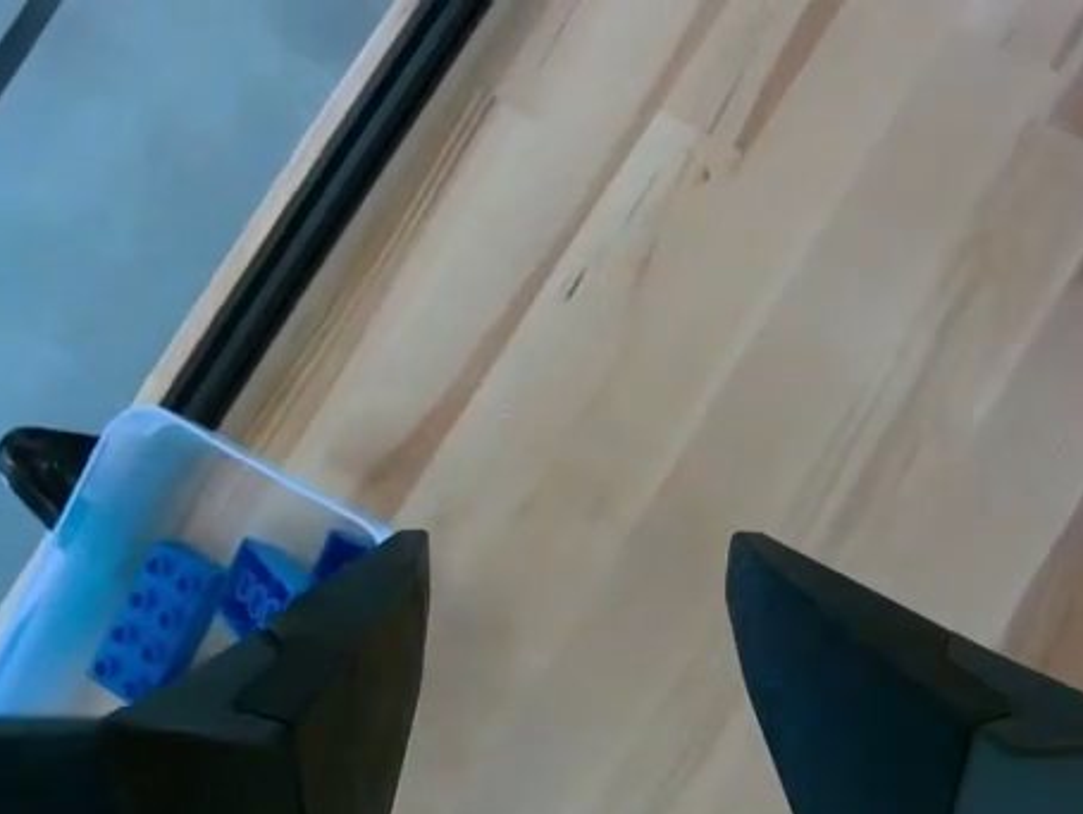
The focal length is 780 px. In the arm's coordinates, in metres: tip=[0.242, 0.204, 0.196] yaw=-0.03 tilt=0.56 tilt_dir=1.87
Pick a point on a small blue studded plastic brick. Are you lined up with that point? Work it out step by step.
Small blue studded plastic brick: at (146, 652)
Going straight down, the gripper lands at: (650, 573)
Gap right in the image ≈ -0.208 m
Gap up in the image ≈ -0.033 m
Image right, in the arm's axes = (cos(yaw), sin(yaw)) = (cos(-0.03), sin(-0.03)) = (1.000, -0.030)
Image up, in the arm's axes = (-sin(yaw), cos(yaw)) = (0.030, 1.000)
Move = gap right × image right + gap up × image up = -0.208 × (1.000, -0.030) + (-0.033) × (0.030, 1.000) = (-0.209, -0.027) m
Target = tip + move = (0.242, 0.204) + (-0.209, -0.027) = (0.033, 0.177) m
Length of the move = √((-0.209)² + (-0.027)²) = 0.211 m
Lined up (within 0.02 m)? 0.211 ≥ 0.02, so no
